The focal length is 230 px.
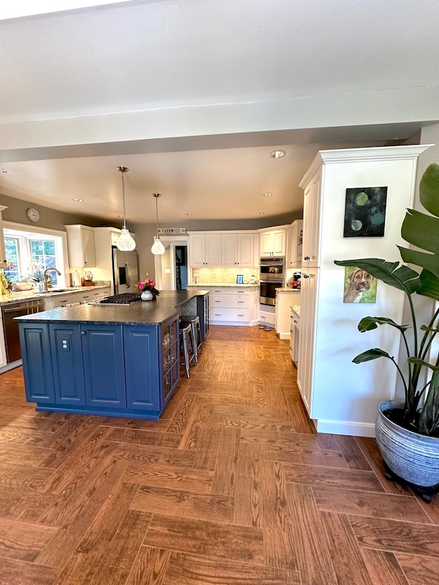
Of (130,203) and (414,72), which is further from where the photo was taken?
(130,203)

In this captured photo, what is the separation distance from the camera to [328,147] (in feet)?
8.10

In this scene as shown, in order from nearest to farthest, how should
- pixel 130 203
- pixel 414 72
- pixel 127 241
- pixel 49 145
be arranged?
pixel 414 72 < pixel 49 145 < pixel 127 241 < pixel 130 203

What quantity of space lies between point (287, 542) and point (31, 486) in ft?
5.40

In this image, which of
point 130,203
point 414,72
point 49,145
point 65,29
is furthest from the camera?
point 130,203

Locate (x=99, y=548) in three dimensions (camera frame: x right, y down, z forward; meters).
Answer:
(-0.62, 1.32, 1.20)

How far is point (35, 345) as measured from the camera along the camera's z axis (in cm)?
233

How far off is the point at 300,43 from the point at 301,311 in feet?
6.77

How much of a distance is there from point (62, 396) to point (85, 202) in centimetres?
361

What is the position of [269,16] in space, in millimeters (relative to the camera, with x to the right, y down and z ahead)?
(252, -1376, 1162)

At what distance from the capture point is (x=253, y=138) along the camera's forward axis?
74.2 inches

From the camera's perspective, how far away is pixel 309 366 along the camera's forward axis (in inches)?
85.1

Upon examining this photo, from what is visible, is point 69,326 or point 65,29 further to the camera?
point 69,326

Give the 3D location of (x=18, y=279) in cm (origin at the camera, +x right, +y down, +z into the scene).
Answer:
(-377, -24, 436)

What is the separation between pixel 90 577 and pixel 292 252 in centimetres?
502

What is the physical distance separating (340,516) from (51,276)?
5.99 metres

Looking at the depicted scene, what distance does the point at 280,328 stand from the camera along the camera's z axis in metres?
4.72

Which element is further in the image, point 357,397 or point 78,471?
point 357,397

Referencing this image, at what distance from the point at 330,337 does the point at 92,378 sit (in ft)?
7.38

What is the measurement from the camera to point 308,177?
224 cm

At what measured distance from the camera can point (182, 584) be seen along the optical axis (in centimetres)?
106

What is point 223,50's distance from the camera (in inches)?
53.1

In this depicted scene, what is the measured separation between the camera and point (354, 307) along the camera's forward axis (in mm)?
1912
